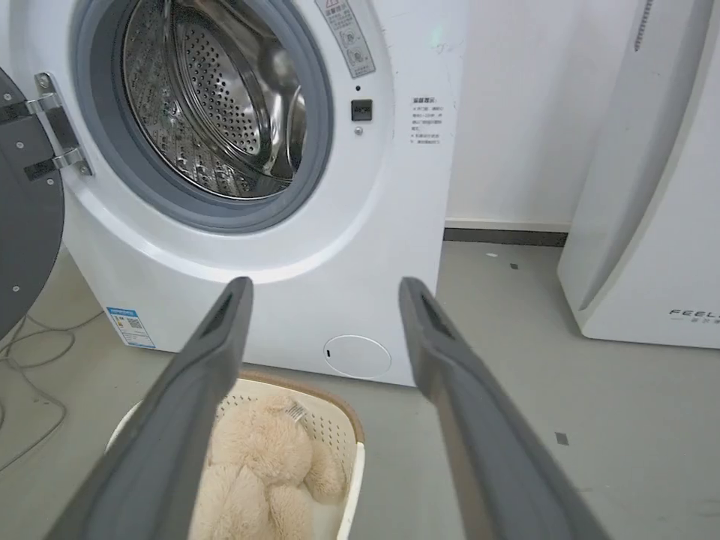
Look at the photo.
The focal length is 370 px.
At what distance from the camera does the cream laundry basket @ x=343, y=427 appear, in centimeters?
48.9 centimeters.

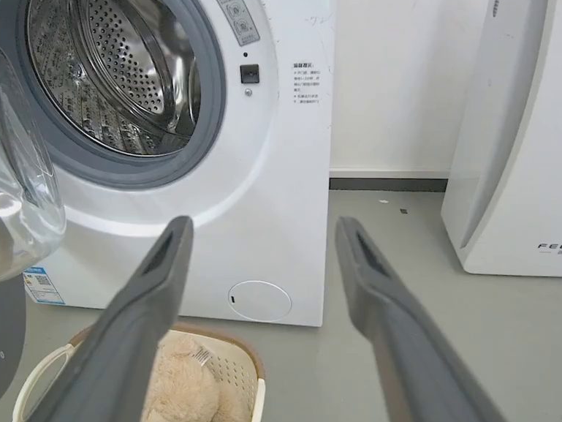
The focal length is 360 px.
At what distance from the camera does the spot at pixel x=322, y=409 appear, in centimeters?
58.1 centimeters.

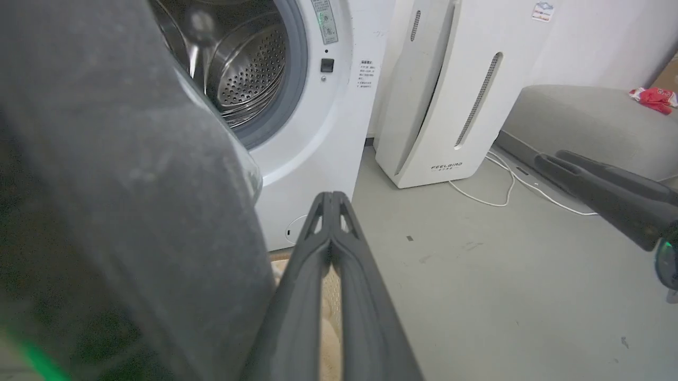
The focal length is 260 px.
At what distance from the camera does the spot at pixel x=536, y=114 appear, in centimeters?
116.0 centimeters.

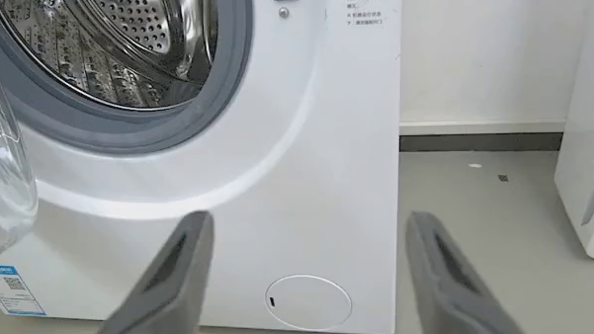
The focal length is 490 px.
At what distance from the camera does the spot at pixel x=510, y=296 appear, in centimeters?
71.7 centimeters.

